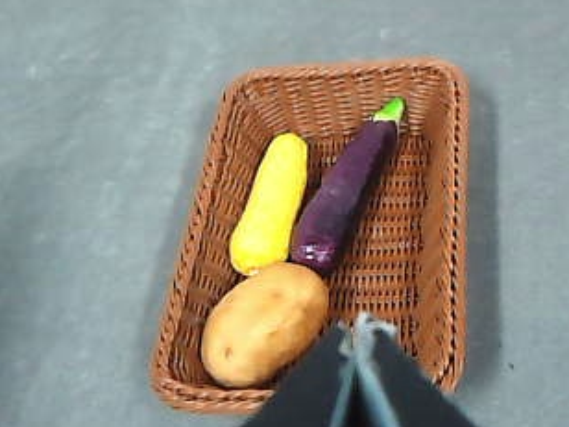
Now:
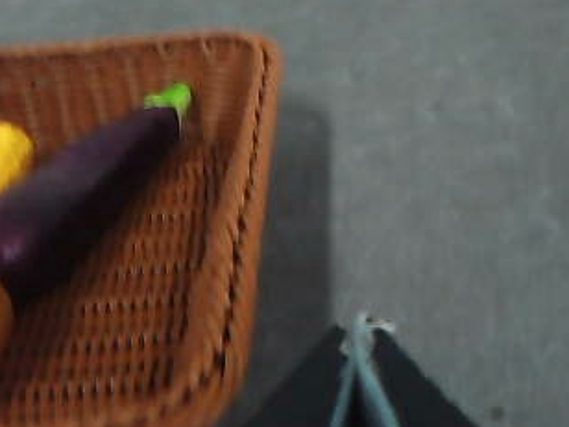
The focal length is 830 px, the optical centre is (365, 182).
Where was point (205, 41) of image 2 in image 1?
[413, 68]
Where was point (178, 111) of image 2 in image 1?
[396, 122]
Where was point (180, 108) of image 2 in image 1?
[397, 119]
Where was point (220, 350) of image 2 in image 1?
[451, 351]
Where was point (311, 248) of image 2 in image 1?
[485, 228]
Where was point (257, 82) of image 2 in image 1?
[453, 119]
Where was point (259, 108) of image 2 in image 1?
[456, 146]
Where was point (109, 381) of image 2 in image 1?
hidden
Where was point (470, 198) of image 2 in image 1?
out of view
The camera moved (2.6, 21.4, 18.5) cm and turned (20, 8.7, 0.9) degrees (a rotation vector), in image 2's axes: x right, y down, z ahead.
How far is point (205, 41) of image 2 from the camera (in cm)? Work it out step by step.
Same point in image 1: (413, 68)
Lens distortion: small
Corrected for the turn = (413, 68) rotated by (-20, -8.7, -0.9) degrees = (286, 362)
Shift in y = 362 - 41 = 321 px
Pixels from centre = 362 - 182 = 180 px
Depth = (focal length * move down - pixels from centre * move ahead) / shift = (830 * 21.4 - 180 * 18.5) / 321 = (17762 - 3330) / 321 = 14432 / 321 = 45.0 cm
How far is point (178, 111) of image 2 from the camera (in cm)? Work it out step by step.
Same point in image 1: (396, 122)
Lens distortion: small
Corrected for the turn = (396, 122) rotated by (-20, -8.7, -0.9) degrees = (268, 420)
Shift in y = 420 - 111 = 309 px
Pixels from centre = 420 - 182 = 238 px
Depth = (focal length * move down - pixels from centre * move ahead) / shift = (830 * 21.4 - 238 * 18.5) / 309 = (17762 - 4403) / 309 = 13359 / 309 = 43.2 cm
